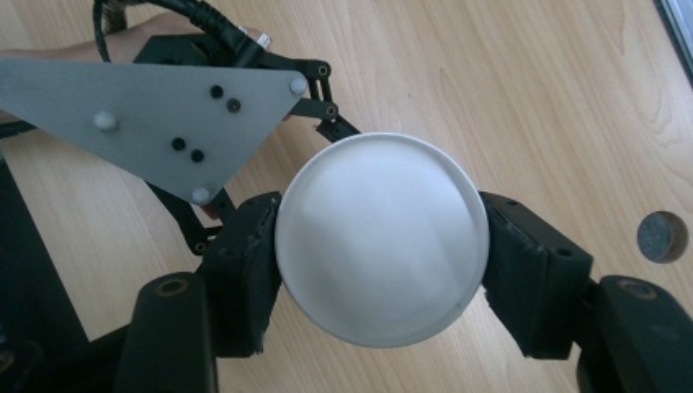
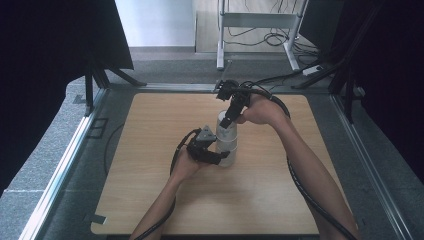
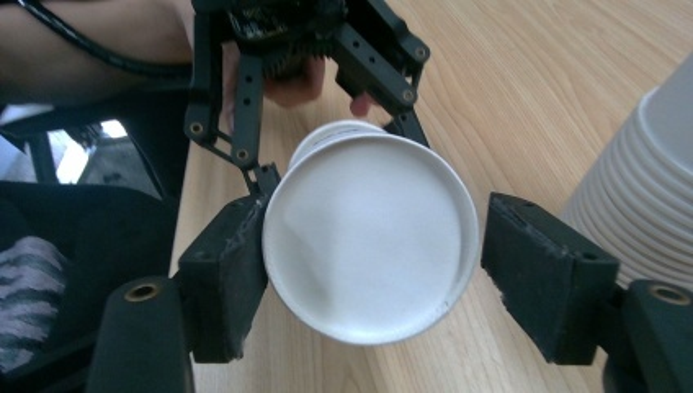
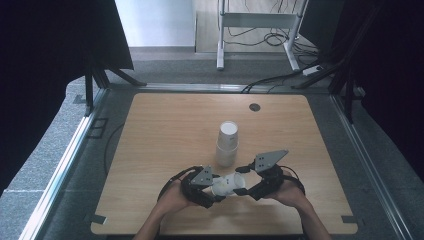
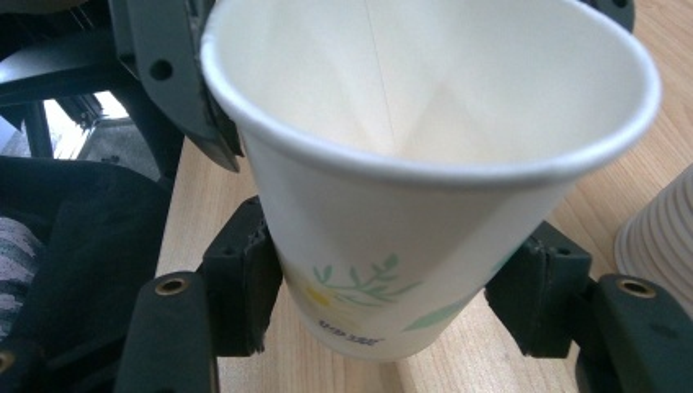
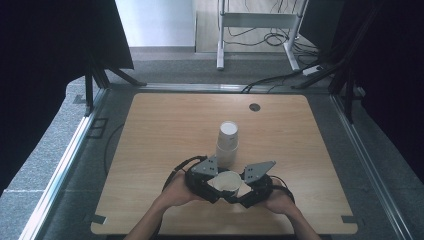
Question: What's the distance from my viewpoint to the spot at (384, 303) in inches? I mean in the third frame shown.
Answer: 3.4 inches.

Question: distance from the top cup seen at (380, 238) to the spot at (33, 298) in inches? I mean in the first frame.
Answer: 16.3 inches.

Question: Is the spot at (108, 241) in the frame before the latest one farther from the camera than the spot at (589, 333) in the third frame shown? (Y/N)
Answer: Y.

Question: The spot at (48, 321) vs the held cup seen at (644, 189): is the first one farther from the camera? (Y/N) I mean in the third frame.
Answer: Y.

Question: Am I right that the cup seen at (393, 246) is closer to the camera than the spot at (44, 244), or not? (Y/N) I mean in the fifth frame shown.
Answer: Y.

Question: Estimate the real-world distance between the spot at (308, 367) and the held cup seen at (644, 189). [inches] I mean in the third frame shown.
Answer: 6.5 inches.

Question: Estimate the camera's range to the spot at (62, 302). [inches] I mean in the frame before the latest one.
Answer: 7.8 inches.

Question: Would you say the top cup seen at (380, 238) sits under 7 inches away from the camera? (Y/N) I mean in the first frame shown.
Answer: Y.

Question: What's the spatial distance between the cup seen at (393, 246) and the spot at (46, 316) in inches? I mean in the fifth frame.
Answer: 9.1 inches.

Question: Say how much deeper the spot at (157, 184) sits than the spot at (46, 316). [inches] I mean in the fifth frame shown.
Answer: 3.6 inches.

